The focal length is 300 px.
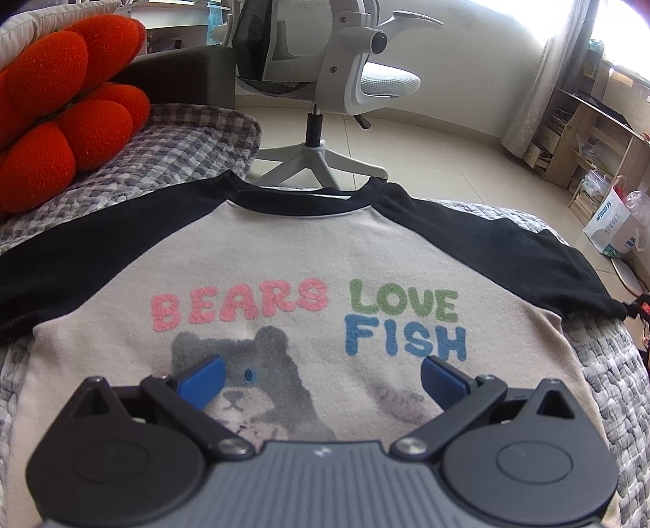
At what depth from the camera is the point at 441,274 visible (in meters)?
0.220

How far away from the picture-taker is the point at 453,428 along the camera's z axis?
0.069 metres

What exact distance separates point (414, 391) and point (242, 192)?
207 millimetres

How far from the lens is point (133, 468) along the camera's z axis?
47 mm

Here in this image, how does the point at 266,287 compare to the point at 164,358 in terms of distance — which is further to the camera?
the point at 266,287

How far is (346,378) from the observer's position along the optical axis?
15.9 centimetres

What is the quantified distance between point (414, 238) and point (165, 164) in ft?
1.146

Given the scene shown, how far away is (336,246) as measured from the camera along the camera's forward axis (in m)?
0.227

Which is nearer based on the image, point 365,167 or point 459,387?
point 459,387

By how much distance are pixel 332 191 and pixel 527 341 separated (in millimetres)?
223

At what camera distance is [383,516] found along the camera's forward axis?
42 mm

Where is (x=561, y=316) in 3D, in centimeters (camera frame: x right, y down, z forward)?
(19.4, 2.4, 18.9)

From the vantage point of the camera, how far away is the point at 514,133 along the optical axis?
1664 millimetres

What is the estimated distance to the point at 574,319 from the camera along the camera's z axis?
206 millimetres

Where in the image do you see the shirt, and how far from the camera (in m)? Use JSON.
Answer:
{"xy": [308, 260], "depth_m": 0.214}

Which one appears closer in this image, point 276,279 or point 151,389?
point 151,389

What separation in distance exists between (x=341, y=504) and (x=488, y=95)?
2409 mm

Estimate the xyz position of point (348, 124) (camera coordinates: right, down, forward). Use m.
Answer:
(0.161, -0.982, 1.657)
